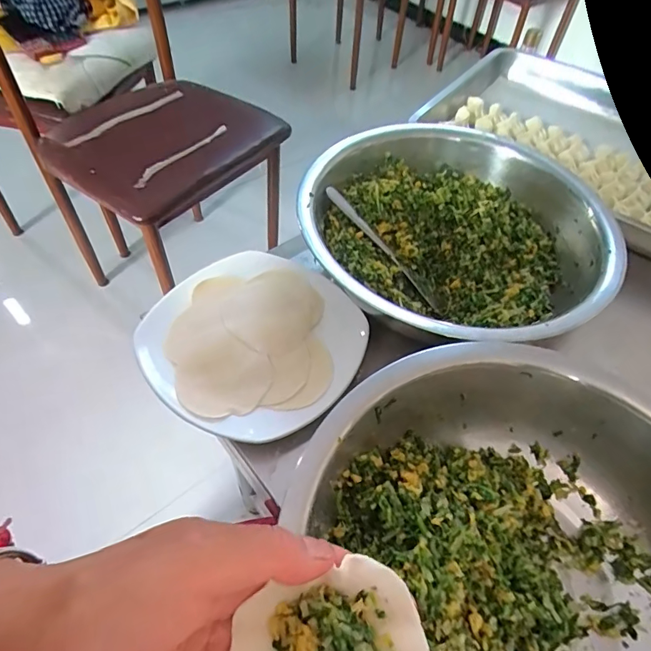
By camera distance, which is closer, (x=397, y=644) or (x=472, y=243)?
(x=397, y=644)

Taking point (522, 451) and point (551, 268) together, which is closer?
point (522, 451)

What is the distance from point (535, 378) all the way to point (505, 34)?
2.568m

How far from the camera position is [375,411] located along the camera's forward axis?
0.291 meters

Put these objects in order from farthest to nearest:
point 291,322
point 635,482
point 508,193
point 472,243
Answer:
point 508,193 → point 472,243 → point 291,322 → point 635,482

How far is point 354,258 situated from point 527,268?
6.83 inches

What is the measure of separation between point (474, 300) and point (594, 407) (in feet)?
0.454

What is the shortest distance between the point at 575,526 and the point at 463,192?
1.057 feet

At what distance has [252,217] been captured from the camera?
4.612 ft

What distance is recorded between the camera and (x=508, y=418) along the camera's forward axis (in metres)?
0.338

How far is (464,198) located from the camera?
1.501 ft

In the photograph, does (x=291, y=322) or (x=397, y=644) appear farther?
(x=291, y=322)

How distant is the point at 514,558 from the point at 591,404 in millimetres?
117

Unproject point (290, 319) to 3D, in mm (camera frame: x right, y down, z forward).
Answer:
(-31, -5, 390)

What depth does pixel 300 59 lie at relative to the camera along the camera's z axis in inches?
89.05

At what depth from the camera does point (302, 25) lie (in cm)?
213.2

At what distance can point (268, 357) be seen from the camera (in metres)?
0.367

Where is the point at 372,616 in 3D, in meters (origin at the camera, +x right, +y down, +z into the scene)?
(0.020, 0.124, 0.189)

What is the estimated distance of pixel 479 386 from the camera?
0.324m

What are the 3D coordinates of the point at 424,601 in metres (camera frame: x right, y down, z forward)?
(0.051, 0.141, 0.227)

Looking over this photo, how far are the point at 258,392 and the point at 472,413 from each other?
0.167 metres

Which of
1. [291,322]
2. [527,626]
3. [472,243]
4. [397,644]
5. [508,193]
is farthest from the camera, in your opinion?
[508,193]

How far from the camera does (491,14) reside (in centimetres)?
219.9
